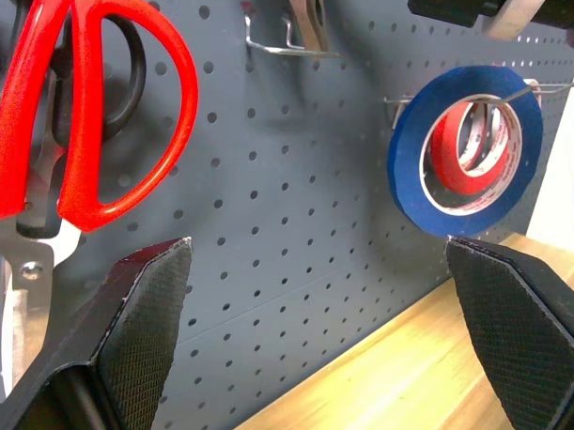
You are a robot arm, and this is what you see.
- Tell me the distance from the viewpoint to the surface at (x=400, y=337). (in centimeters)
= 36.5
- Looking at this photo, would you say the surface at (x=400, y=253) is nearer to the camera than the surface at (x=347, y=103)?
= No
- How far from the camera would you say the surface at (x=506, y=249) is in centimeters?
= 8.6
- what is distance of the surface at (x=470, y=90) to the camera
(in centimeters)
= 25.0
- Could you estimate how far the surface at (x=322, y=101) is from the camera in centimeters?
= 23.4
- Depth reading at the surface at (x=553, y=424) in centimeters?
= 6.3
